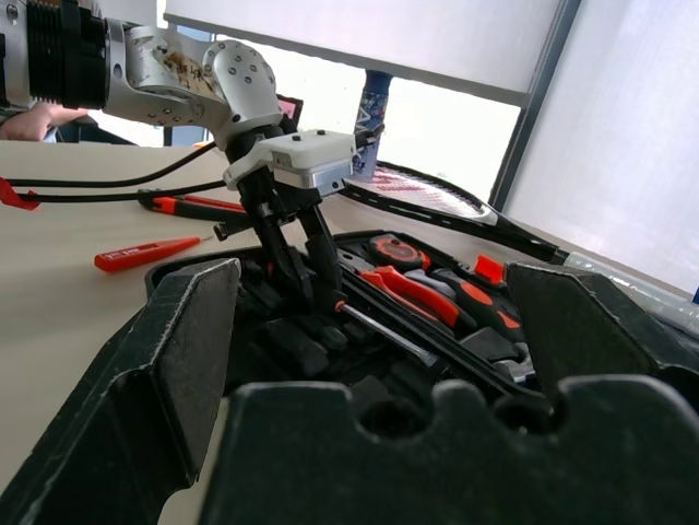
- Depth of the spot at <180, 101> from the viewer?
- 26.7 cm or so.
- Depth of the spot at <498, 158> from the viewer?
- 98.3 cm or so.
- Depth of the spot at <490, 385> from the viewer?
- 23.3 cm or so.
